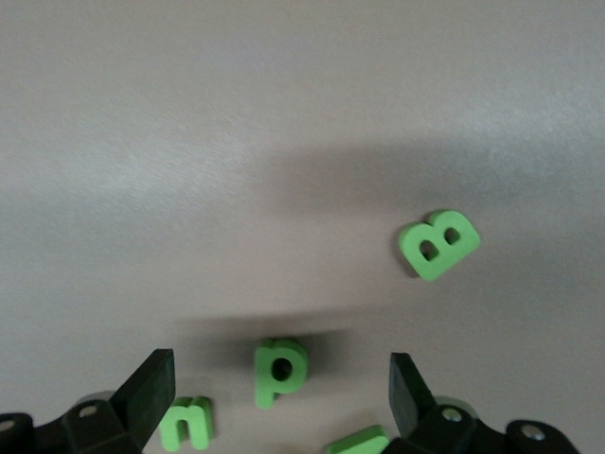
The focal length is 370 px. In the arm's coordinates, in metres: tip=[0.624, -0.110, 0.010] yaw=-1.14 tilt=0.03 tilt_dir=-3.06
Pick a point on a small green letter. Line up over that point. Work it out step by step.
Small green letter: at (280, 359)
Spot straight below the gripper: (283, 361)
Offset right in the image: about -0.002 m
Offset up in the image: about -0.004 m
Image right, in the arm's axes = (cos(yaw), sin(yaw)) = (cos(-1.14), sin(-1.14)) = (0.418, -0.909)
Image up, in the arm's axes = (-sin(yaw), cos(yaw)) = (0.909, 0.418)
Move = offset right * image right + offset up * image up = -0.002 * (0.418, -0.909) + (-0.004) * (0.909, 0.418) = (-0.004, 0.000) m
New position = tip + move = (0.624, -0.110) + (-0.004, 0.000) = (0.620, -0.110) m
Length of the move = sqrt((-0.004)^2 + 0.000^2) = 0.004 m
Lined up to begin with (within 0.02 m)? 0.004 < 0.02, so yes
